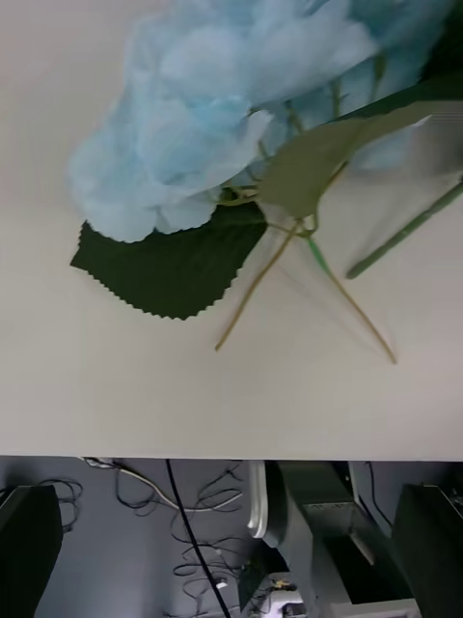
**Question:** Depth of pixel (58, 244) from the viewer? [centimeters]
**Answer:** 22.2cm

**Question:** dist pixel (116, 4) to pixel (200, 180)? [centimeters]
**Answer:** 9.7cm

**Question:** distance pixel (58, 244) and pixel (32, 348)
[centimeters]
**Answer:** 8.6cm

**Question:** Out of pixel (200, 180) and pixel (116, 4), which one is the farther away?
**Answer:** Pixel (116, 4)

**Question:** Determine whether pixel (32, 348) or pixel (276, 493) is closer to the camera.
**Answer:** Pixel (32, 348)

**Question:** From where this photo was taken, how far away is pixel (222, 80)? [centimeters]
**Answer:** 11.8cm

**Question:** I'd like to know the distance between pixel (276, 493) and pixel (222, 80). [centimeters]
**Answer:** 63.1cm

